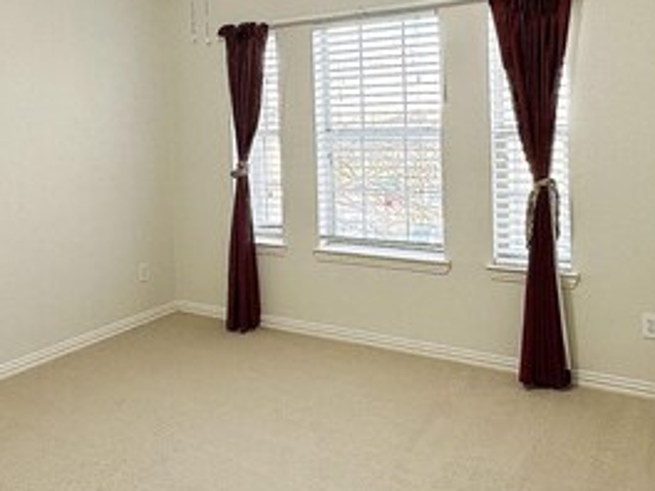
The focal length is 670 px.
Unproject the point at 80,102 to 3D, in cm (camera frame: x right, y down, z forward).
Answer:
(-157, -93, 421)

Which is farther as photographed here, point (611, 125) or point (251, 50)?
point (251, 50)

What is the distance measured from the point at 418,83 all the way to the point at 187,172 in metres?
1.93

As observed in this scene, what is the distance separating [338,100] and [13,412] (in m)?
2.51

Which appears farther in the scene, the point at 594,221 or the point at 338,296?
the point at 338,296

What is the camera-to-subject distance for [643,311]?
11.2ft

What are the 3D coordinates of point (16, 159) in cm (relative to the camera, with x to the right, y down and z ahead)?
(-181, -52, 387)

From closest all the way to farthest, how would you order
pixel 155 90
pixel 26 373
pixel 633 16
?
pixel 633 16
pixel 26 373
pixel 155 90

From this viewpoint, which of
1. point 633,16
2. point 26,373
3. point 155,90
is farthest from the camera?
point 155,90

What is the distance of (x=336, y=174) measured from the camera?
4.35m

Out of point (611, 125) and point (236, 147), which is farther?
point (236, 147)

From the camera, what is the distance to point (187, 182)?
4946mm

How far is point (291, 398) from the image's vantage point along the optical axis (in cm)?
355

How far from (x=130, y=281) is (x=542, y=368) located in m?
2.74

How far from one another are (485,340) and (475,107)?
133cm

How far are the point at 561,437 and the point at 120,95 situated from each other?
3.37 m

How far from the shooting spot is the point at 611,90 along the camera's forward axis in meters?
3.31

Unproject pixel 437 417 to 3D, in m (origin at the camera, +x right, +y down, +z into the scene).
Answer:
(0.52, 0.79, 3.27)

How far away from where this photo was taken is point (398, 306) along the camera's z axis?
4186 mm

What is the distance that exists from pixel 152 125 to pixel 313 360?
2.05 m

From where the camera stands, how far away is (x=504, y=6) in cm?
338

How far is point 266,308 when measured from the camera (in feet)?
15.5

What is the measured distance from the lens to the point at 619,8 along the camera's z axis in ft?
10.5
